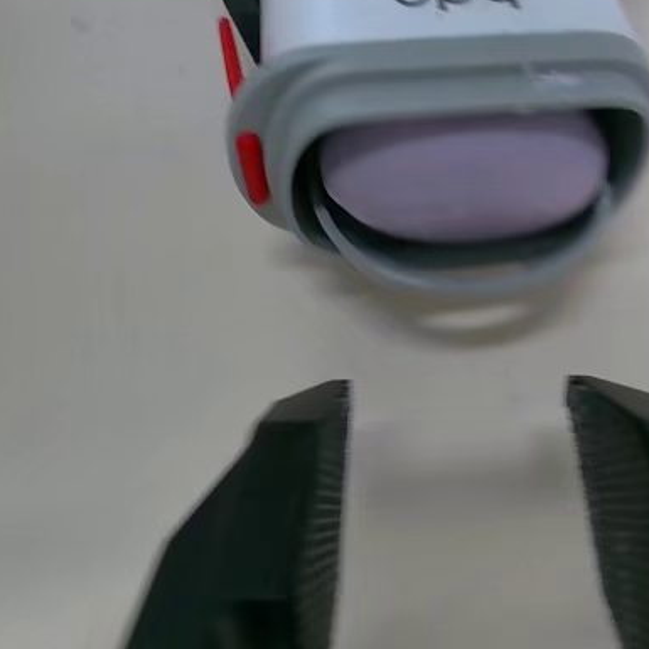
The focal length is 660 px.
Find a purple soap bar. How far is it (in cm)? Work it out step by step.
Pixel: (504, 176)
Endpoints: (327, 188), (606, 170)
Span in pixels = √((606 − 327)² + (188 − 170)²) = 280 px
True span ≈ 5.1 cm
Depth = focal length × true span ÷ span in pixels = 660 × 5.1 ÷ 280 = 12.0 cm
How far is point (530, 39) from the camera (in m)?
0.11
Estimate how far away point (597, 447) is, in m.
0.10
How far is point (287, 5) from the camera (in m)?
0.12
